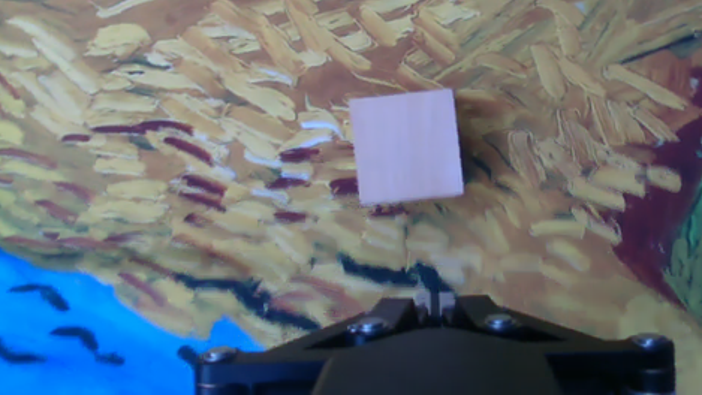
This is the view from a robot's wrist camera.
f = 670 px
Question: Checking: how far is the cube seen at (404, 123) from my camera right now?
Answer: Approximately 39.8 centimetres.

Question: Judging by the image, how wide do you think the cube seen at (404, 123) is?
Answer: About 6.0 centimetres.

